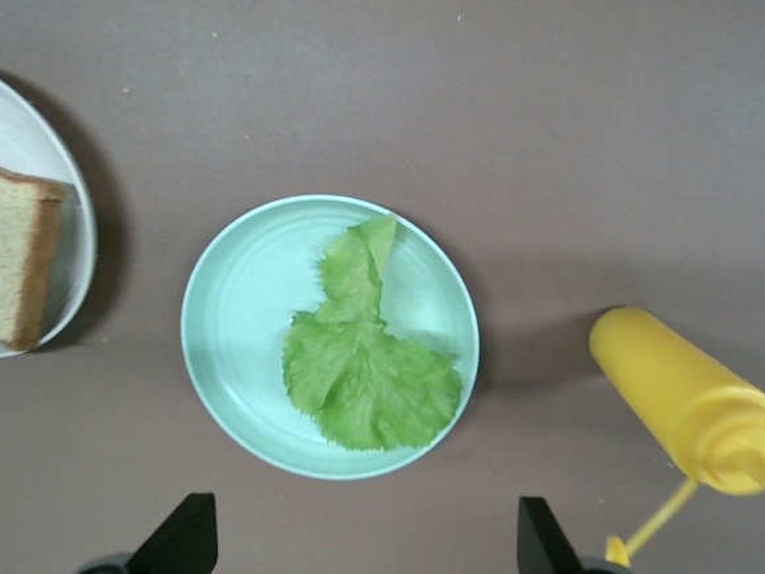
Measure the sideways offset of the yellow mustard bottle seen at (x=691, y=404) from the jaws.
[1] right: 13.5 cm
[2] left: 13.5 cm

1

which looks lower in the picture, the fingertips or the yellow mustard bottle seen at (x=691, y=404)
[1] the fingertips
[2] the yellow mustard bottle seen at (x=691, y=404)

1

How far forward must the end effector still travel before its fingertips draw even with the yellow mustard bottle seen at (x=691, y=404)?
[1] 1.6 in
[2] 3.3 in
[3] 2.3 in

3

